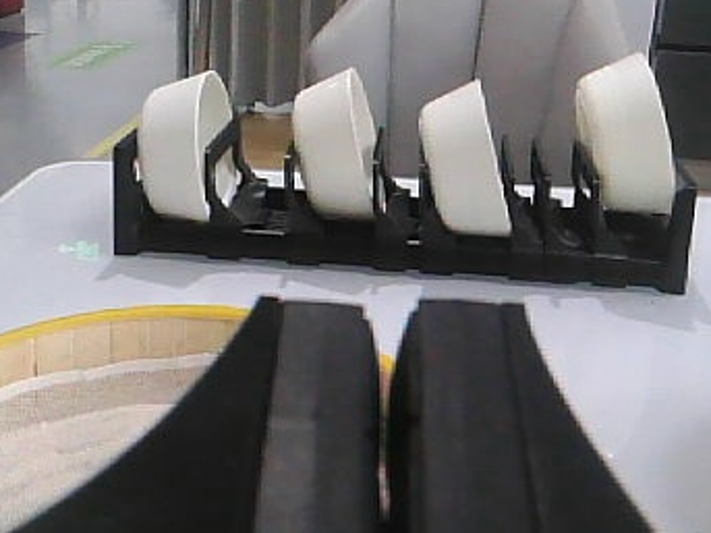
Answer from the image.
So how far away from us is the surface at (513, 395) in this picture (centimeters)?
Approx. 9.8 centimeters.

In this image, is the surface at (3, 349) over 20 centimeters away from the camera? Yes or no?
Yes.

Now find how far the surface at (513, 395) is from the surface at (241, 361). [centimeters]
Approx. 2.7 centimeters.

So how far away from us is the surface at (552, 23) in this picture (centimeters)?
Approx. 147.0 centimeters.

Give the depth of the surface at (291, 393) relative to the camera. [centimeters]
Approx. 9.7 centimeters.

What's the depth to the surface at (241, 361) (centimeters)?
Approx. 10.2 centimeters.

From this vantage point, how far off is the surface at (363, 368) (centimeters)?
Approx. 10.3 centimeters.

